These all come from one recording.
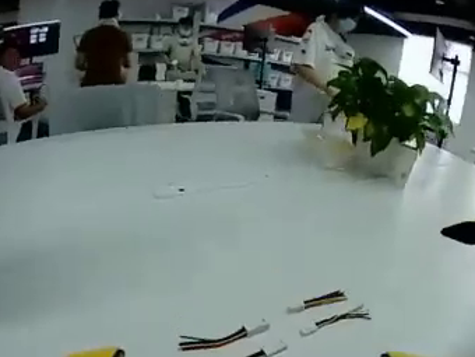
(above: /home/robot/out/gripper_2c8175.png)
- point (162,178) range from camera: 24 inches
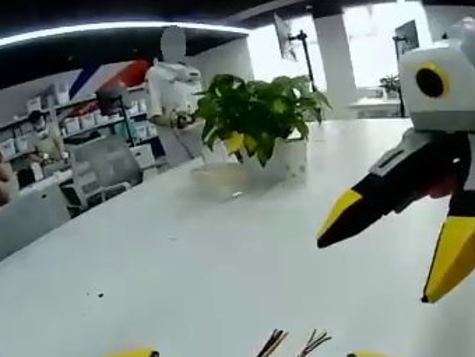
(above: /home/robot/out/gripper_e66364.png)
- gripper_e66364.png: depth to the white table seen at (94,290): 19 inches
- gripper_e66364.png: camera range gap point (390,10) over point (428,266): 161 inches
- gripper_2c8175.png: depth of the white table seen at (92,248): 14 inches
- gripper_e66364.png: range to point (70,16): 139 inches
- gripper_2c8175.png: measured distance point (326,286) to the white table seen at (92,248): 13 inches
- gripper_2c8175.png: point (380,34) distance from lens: 220 inches
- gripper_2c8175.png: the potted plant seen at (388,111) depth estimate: 28 inches
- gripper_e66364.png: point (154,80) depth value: 63 inches
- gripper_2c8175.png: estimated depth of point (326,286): 13 inches
